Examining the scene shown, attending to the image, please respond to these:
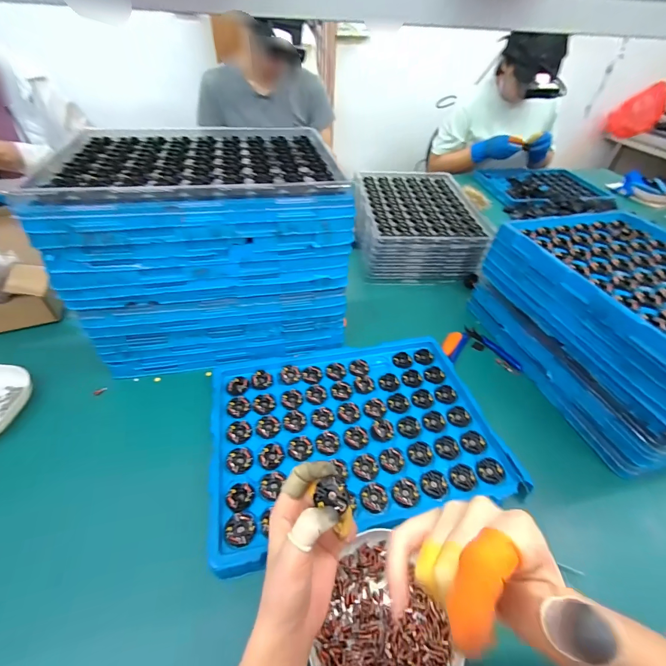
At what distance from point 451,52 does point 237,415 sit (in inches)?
61.70

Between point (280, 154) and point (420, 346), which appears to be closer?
point (280, 154)

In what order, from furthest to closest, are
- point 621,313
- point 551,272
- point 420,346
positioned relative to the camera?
point 420,346
point 551,272
point 621,313

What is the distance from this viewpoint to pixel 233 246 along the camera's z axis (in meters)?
0.41

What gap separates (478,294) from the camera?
643 mm

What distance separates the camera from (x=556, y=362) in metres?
0.49

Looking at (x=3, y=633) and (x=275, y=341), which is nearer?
(x=275, y=341)

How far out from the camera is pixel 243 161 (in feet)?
1.53

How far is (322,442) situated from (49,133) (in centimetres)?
120.0

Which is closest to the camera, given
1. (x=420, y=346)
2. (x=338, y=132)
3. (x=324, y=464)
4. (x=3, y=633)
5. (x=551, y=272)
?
(x=324, y=464)

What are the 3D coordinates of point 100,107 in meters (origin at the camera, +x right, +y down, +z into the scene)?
(-0.719, -0.697, 1.022)

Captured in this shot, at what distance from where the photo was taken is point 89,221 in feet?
1.17

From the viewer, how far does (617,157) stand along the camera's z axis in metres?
2.08

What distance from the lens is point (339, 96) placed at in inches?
63.55

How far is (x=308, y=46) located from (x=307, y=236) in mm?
1235

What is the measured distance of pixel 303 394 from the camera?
1.598ft

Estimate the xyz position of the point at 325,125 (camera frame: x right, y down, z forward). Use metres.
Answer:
(-0.027, -0.702, 1.119)

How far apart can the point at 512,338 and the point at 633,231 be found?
28.2 cm

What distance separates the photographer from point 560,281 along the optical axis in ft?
1.53

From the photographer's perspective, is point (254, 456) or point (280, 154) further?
point (280, 154)

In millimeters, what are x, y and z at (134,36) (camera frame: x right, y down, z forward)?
(-597, -893, 995)

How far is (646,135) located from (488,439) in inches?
96.80

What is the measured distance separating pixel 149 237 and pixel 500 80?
136.2 cm
